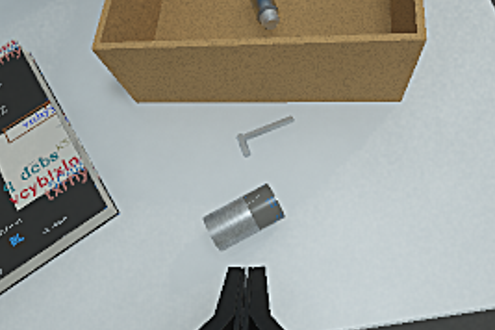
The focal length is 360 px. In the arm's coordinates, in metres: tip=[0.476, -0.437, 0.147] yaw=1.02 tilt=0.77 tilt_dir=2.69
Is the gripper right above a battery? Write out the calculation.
Battery: at (243, 217)
Where the gripper would land if it went straight down: (281, 301)
Offset right in the image ≈ -0.026 m
Offset up in the image ≈ 0.063 m
Image right, in the arm's axes = (cos(yaw), sin(yaw)) = (cos(1.02), sin(1.02)) = (0.523, 0.852)
Image up, in the arm's axes = (-sin(yaw), cos(yaw)) = (-0.852, 0.523)
Move = offset right × image right + offset up × image up = -0.026 × (0.523, 0.852) + 0.063 × (-0.852, 0.523) = (-0.067, 0.011) m
New position = tip + move = (0.476, -0.437) + (-0.067, 0.011) = (0.409, -0.426) m
Length of the move = √((-0.067)² + 0.011²) = 0.068 m
Lined up (within 0.02 m)? 0.068 ≥ 0.02, so no
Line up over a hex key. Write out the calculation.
Hex key: at (258, 132)
Where the gripper would land if it went straight down: (281, 301)
Offset right in the image ≈ -0.017 m
Offset up in the image ≈ 0.153 m
Image right, in the arm's axes = (cos(yaw), sin(yaw)) = (cos(1.02), sin(1.02)) = (0.523, 0.852)
Image up, in the arm's axes = (-sin(yaw), cos(yaw)) = (-0.852, 0.523)
Move = offset right × image right + offset up × image up = -0.017 × (0.523, 0.852) + 0.153 × (-0.852, 0.523) = (-0.139, 0.066) m
New position = tip + move = (0.476, -0.437) + (-0.139, 0.066) = (0.337, -0.371) m
Length of the move = √((-0.139)² + 0.066²) = 0.154 m
Lined up to begin with (within 0.02 m)? 0.154 ≥ 0.02, so no
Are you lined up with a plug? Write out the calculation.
Plug: at (264, 4)
Where the gripper would land if it went straight down: (281, 301)
Offset right in the image ≈ -0.007 m
Offset up in the image ≈ 0.286 m
Image right, in the arm's axes = (cos(yaw), sin(yaw)) = (cos(1.02), sin(1.02)) = (0.523, 0.852)
Image up, in the arm's axes = (-sin(yaw), cos(yaw)) = (-0.852, 0.523)
Move = offset right × image right + offset up × image up = -0.007 × (0.523, 0.852) + 0.286 × (-0.852, 0.523) = (-0.247, 0.144) m
New position = tip + move = (0.476, -0.437) + (-0.247, 0.144) = (0.229, -0.293) m
Length of the move = √((-0.247)² + 0.144²) = 0.286 m
Lined up (within 0.02 m)? 0.286 ≥ 0.02, so no
